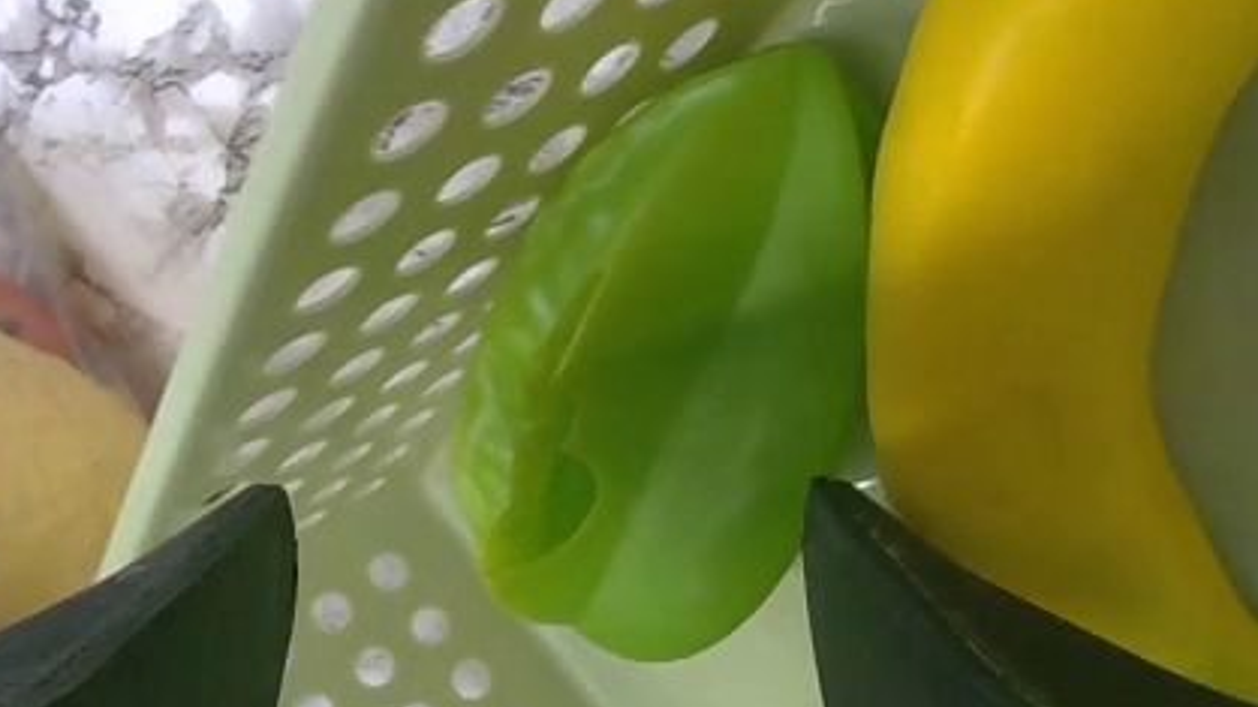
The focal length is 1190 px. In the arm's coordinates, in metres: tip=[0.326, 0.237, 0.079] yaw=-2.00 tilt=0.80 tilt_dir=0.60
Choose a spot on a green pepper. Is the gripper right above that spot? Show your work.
Green pepper: at (663, 362)
Spot straight below the gripper: (603, 472)
Error right in the picture ≈ 0.006 m
Error up in the picture ≈ 0.016 m
Picture right, in the arm's axes = (cos(yaw), sin(yaw)) = (cos(-2.00), sin(-2.00)) = (-0.416, -0.909)
Picture up, in the arm's axes = (-sin(yaw), cos(yaw)) = (0.909, -0.416)
Move = error right × picture right + error up × picture up = 0.006 × (-0.416, -0.909) + 0.016 × (0.909, -0.416) = (0.012, -0.012) m
Target = tip + move = (0.326, 0.237) + (0.012, -0.012) = (0.338, 0.225) m
Distance to move = √(0.012² + (-0.012)²) = 0.017 m
Lined up (within 0.02 m)? 0.017 < 0.02, so yes
